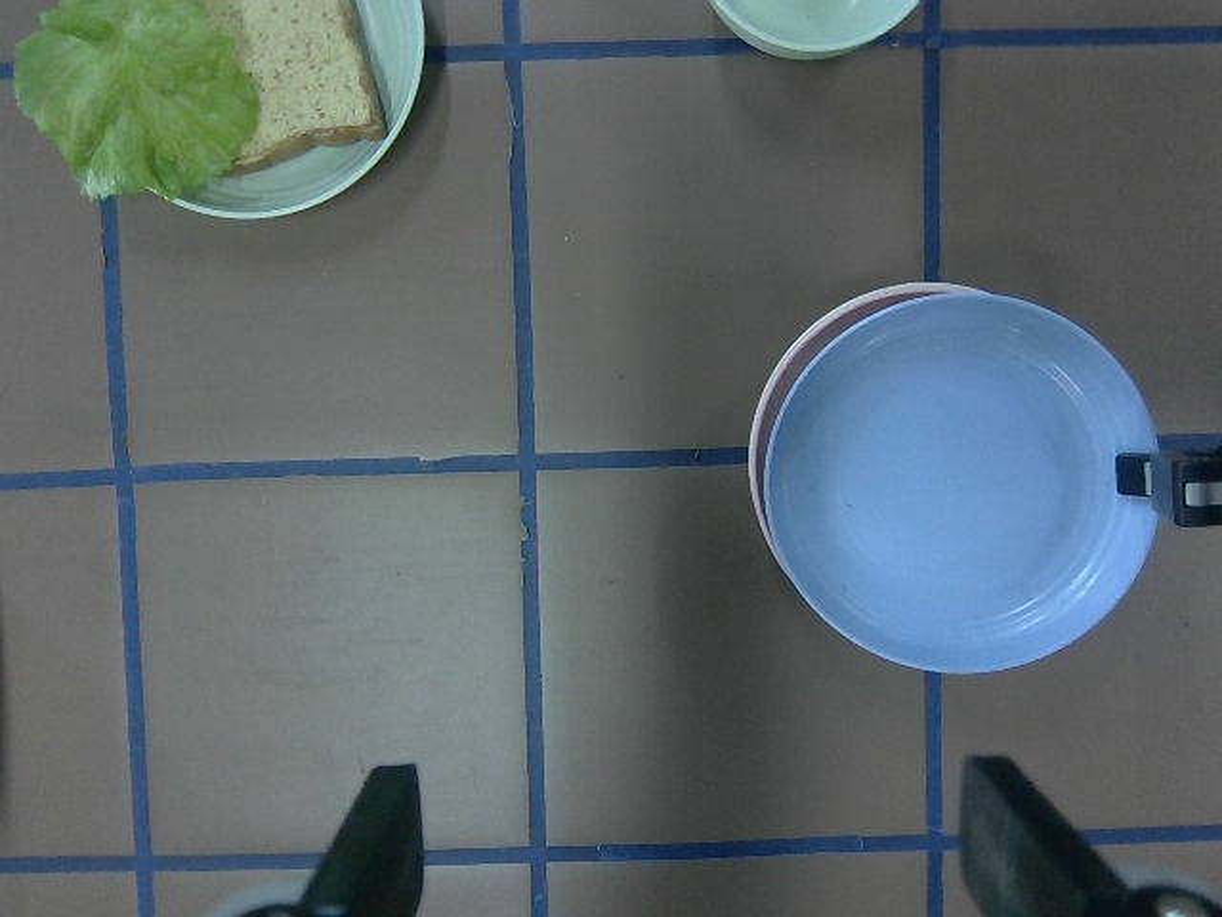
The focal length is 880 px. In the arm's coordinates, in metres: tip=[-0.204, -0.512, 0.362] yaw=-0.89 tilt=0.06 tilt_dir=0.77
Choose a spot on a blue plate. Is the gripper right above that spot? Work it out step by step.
Blue plate: pixel (951, 524)
Where the gripper would land: (641, 529)
Offset right in the picture ~ 0.170 m
Offset up in the picture ~ 0.006 m
Picture right, in the arm's axes = (cos(yaw), sin(yaw)) = (cos(-0.89), sin(-0.89)) = (0.629, -0.777)
Picture up, in the arm's axes = (-sin(yaw), cos(yaw)) = (0.777, 0.629)
Move = offset right * picture right + offset up * picture up = 0.170 * (0.629, -0.777) + 0.006 * (0.777, 0.629) = (0.112, -0.128) m
Goal = tip + move = (-0.204, -0.512) + (0.112, -0.128) = (-0.092, -0.640) m
Length of the move = sqrt(0.112**2 + (-0.128)**2) = 0.170 m
Lined up (within 0.02 m)? 0.170 >= 0.02, so no
